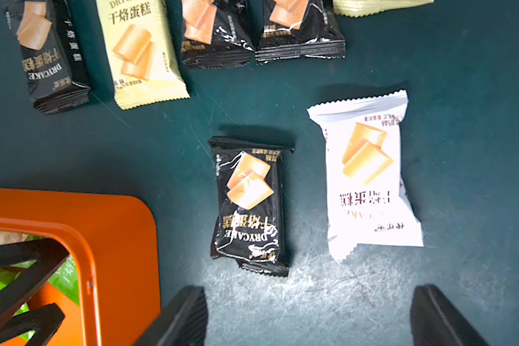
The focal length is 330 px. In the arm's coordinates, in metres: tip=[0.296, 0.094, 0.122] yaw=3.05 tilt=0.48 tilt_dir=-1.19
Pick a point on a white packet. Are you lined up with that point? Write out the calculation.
White packet: pixel (370, 175)
Where the gripper would land: (335, 210)
Error right in the picture: about 0.020 m
Error up in the picture: about 0.020 m
Picture right, in the arm's axes = (cos(yaw), sin(yaw)) = (cos(3.05), sin(3.05)) = (-0.996, 0.091)
Picture up, in the arm's axes = (-sin(yaw), cos(yaw)) = (-0.091, -0.996)
Move = error right * picture right + error up * picture up = 0.020 * (-0.996, 0.091) + 0.020 * (-0.091, -0.996) = (-0.022, -0.018) m
Goal = tip + move = (0.296, 0.094) + (-0.022, -0.018) = (0.274, 0.076) m
Distance to move = sqrt((-0.022)^2 + (-0.018)^2) = 0.028 m
Lined up (within 0.02 m)? 0.028 >= 0.02, so no
